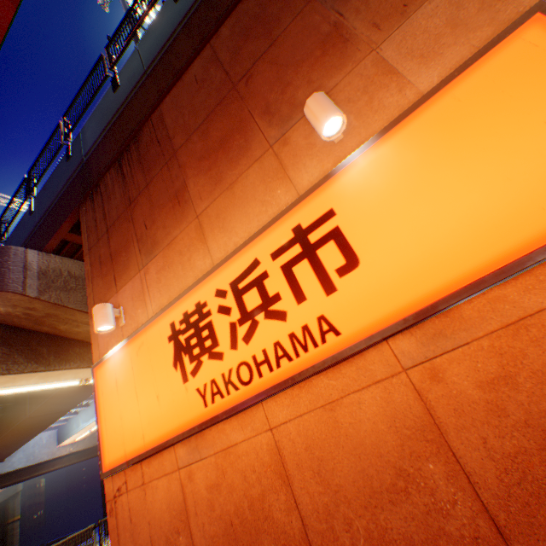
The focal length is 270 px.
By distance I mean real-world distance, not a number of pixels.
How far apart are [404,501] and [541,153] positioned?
2.75m

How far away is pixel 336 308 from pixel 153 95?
616 centimetres

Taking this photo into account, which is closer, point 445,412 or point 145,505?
point 445,412

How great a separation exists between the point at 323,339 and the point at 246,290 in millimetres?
1061

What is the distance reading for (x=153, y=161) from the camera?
5.18 m

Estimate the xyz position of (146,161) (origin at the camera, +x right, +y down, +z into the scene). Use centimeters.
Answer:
(-247, -217, 532)

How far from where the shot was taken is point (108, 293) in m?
5.14

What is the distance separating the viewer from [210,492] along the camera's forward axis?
121 inches

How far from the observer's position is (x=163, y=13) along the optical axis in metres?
6.28

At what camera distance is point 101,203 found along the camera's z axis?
6066mm

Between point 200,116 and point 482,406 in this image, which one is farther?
point 200,116

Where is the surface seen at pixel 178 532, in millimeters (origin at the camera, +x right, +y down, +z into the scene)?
(-1111, 3061, 3217)

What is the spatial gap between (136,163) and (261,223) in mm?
3728

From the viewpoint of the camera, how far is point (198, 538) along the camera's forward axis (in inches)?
120

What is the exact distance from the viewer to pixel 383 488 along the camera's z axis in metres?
2.20

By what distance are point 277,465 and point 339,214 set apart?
2.56m

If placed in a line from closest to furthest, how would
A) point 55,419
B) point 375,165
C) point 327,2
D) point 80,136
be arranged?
point 375,165, point 327,2, point 80,136, point 55,419

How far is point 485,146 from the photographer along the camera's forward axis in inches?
82.8

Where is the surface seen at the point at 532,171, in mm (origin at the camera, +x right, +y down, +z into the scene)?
(1824, -716, 1917)

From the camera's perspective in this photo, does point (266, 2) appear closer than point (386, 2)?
No

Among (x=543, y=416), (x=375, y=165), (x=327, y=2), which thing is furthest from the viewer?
(x=327, y=2)

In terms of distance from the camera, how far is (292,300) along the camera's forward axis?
2762 mm

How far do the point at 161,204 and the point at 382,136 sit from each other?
145 inches
